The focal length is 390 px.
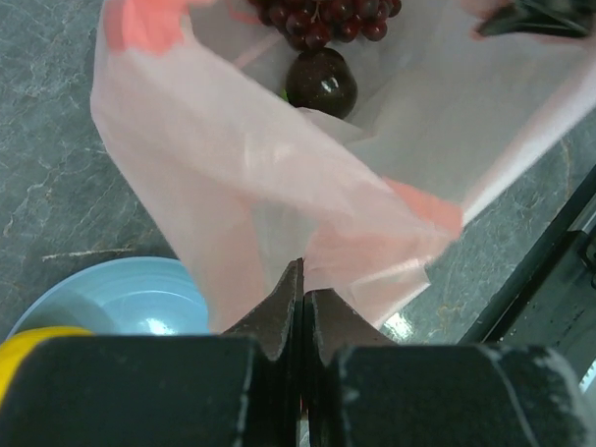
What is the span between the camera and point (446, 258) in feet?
1.304

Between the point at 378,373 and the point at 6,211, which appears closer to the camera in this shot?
the point at 378,373

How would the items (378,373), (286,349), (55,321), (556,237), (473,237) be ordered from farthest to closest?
1. (556,237)
2. (473,237)
3. (55,321)
4. (286,349)
5. (378,373)

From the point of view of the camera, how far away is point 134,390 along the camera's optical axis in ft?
0.104

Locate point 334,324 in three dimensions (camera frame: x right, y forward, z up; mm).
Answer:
(8, 85, -22)

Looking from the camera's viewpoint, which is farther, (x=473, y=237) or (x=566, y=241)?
(x=566, y=241)

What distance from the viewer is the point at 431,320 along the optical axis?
390mm

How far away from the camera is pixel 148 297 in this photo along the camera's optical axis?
31.8cm

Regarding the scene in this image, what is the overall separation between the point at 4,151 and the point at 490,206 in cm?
45.7

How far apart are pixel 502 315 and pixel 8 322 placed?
1.528 feet

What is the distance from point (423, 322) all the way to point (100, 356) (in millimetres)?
392

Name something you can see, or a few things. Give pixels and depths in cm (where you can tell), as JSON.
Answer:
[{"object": "dark purple fruit", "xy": [323, 82], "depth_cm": 32.2}, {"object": "film", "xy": [235, 180]}]

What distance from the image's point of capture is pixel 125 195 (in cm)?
32.5

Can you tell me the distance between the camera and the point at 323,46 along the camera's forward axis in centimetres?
33.5

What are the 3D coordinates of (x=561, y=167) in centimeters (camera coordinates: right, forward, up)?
(31.2, 44.3, 6.6)

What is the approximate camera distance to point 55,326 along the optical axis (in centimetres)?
26.9

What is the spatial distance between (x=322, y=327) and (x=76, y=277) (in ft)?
0.873

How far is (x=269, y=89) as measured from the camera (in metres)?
0.360
